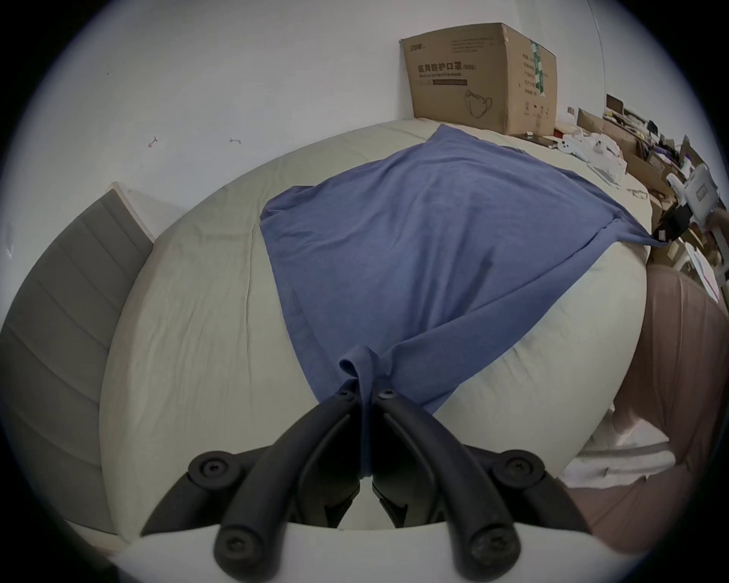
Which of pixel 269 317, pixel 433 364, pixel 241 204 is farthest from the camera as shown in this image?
pixel 241 204

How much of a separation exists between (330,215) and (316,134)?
0.83 metres

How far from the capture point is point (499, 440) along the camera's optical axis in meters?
0.12

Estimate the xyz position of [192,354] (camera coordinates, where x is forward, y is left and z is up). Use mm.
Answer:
(217, 225, -82)

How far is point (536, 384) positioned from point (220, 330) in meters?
0.34

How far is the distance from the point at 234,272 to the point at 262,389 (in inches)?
7.93

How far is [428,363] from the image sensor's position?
5.88 inches

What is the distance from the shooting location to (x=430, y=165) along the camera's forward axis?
13.59 inches

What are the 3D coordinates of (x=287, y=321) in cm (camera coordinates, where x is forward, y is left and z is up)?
(21.7, 8.1, -3.0)

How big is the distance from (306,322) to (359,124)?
1.11 m

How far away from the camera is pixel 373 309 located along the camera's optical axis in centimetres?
20.5

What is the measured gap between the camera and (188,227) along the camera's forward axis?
55.1 cm

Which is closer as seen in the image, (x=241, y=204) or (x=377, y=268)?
(x=377, y=268)

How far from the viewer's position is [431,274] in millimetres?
208

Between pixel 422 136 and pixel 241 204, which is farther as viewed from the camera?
pixel 422 136

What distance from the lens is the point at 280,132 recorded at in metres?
0.75

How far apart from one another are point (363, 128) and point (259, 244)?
910 mm

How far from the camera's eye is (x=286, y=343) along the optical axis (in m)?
0.20

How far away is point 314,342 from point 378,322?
0.06 metres

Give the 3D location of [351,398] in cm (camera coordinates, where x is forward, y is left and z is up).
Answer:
(8.4, 0.6, -4.5)

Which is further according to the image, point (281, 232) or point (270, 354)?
point (281, 232)

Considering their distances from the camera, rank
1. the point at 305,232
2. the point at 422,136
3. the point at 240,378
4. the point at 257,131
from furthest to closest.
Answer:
the point at 257,131 → the point at 422,136 → the point at 305,232 → the point at 240,378

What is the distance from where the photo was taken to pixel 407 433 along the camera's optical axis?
2.49 inches
